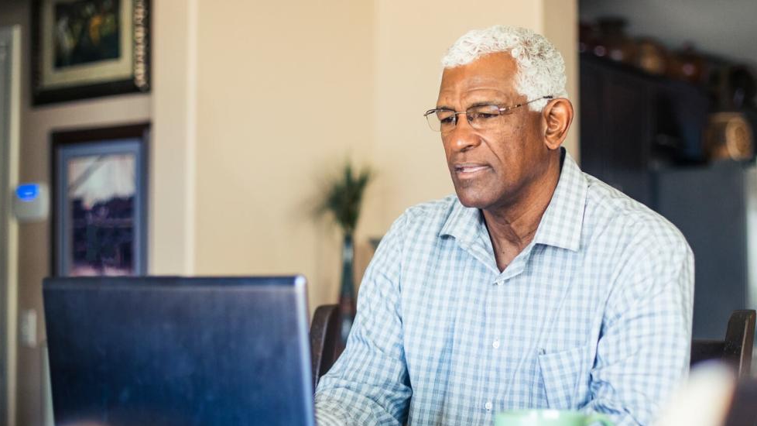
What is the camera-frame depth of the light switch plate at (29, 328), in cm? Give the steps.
Edges: (29, 309), (30, 347)
Real size across the line of sight ≈ 14.7 cm
Apparent size = √((30 − 29)² + (347 − 309)²) = 38 px
Focal length ≈ 1020 px
Depth = focal length × real size / apparent size = 1020 × 14.7 / 38 = 394.6 cm
